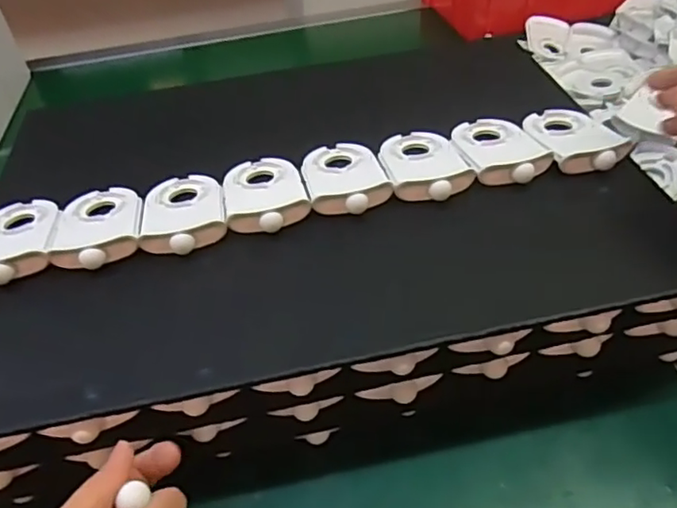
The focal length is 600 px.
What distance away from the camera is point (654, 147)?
542 millimetres

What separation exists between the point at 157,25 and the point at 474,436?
152.0cm

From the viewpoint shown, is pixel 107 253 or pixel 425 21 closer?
pixel 107 253

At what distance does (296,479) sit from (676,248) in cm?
28.1

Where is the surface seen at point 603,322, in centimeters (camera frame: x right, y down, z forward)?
(15.7, 4.1, 35.5)

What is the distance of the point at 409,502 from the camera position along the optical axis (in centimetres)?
36.6

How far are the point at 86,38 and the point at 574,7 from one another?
3.769 ft

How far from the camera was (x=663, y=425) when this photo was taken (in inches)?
14.90

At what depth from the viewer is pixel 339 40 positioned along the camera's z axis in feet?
4.443

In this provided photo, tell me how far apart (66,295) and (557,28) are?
27.13 inches

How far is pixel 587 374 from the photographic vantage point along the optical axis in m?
0.400

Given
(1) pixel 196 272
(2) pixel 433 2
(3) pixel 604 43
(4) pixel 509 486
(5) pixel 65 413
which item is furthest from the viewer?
(2) pixel 433 2

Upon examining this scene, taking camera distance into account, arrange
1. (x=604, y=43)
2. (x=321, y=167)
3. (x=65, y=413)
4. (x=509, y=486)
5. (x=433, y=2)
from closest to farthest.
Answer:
1. (x=65, y=413)
2. (x=509, y=486)
3. (x=321, y=167)
4. (x=604, y=43)
5. (x=433, y=2)

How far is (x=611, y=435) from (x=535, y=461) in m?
0.050

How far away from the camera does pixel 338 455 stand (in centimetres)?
38.2

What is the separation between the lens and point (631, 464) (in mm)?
362

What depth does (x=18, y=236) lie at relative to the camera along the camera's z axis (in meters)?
0.438

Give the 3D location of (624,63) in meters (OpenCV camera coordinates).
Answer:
(0.340, -0.227, 0.704)

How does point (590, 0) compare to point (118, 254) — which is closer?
point (118, 254)

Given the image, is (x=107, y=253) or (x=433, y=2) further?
(x=433, y=2)

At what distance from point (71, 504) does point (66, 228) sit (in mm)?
206

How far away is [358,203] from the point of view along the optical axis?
16.49 inches

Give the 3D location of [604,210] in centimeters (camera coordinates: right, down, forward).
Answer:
(18.6, -3.0, 41.6)
